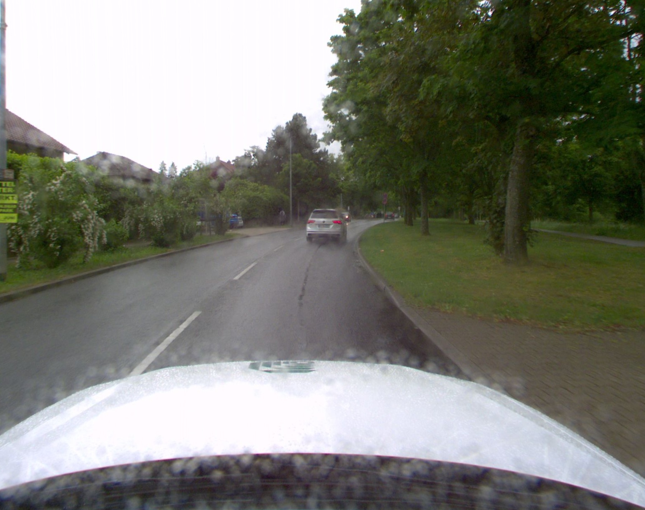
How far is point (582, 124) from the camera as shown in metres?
8.33

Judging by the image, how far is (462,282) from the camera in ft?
26.2

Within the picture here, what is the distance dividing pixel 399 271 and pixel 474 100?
407 centimetres

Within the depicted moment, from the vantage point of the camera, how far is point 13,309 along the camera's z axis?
587 cm

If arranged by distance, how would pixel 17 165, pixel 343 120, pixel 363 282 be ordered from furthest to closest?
1. pixel 343 120
2. pixel 17 165
3. pixel 363 282

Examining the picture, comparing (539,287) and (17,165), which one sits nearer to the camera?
(539,287)

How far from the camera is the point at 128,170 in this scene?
41052 millimetres

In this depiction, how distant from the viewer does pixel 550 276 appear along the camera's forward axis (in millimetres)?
8563

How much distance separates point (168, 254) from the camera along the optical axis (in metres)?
13.4

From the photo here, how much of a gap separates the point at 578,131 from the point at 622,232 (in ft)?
75.5

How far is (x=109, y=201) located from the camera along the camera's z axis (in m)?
16.0

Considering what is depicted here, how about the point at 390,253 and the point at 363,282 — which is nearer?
the point at 363,282

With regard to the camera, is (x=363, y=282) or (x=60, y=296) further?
(x=363, y=282)

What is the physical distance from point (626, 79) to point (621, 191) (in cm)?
2239

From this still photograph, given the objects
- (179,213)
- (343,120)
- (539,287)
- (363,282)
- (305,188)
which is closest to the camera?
(539,287)

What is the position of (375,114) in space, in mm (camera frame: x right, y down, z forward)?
(1982, -5448, 15675)

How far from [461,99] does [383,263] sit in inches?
176

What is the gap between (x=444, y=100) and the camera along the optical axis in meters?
9.05

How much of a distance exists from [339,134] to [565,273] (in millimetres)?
11137

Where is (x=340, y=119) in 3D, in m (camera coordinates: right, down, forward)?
(0.85, -6.91, 20.42)

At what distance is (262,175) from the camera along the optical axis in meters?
54.6

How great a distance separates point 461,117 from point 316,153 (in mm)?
42163

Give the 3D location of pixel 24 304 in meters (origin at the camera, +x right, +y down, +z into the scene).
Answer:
(-4.78, 0.79, 6.08)
